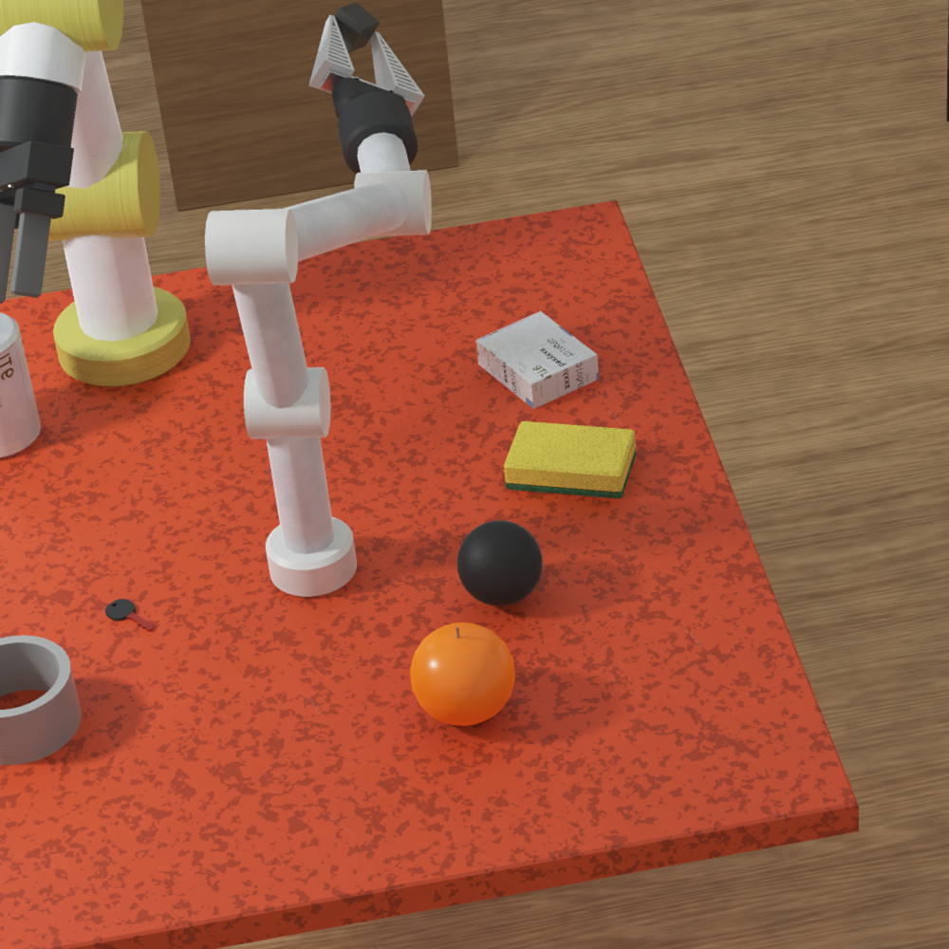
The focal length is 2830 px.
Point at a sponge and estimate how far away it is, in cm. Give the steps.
Location: (570, 459)
Edges: (509, 454), (632, 464)
Size in the image = √((632 - 509)² + (464 - 454)²) = 123 px
Physical size ≈ 10.2 cm
Depth = focal length × physical size / size in the image = 2830 × 10.2 / 123 = 234.7 cm
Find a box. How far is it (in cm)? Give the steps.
Location: (537, 360)
Edges: (495, 378), (578, 340)
Size in the image = √((578 - 495)² + (378 - 340)²) = 91 px
Physical size ≈ 7.8 cm
Depth = focal length × physical size / size in the image = 2830 × 7.8 / 91 = 242.6 cm
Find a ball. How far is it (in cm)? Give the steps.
Location: (499, 563)
Edges: (469, 593), (530, 532)
Size in the image = √((530 - 469)² + (593 - 532)²) = 86 px
Physical size ≈ 6.6 cm
Depth = focal length × physical size / size in the image = 2830 × 6.6 / 86 = 217.2 cm
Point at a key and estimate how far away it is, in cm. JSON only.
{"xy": [125, 612], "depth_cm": 223.2}
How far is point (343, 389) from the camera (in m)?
2.454
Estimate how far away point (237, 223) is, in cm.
200.7
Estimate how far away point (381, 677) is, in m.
2.150
